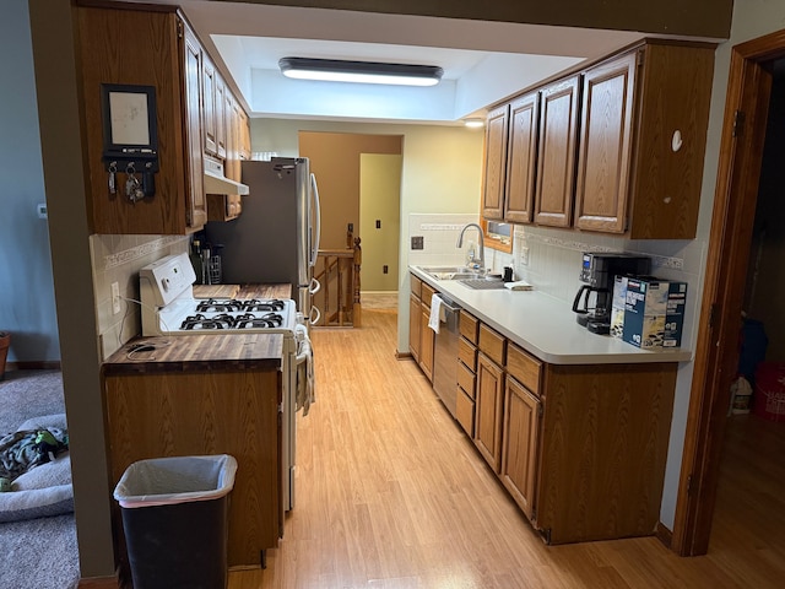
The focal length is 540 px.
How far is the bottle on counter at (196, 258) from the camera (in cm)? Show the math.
Opposite edges: (194, 238), (199, 284)
True size ≈ 31.8 cm
Size in the image = √((199 − 194)² + (284 − 238)²) = 46 px
Depth = focal length × true size ÷ size in the image = 540 × 31.8 ÷ 46 = 373.3 cm
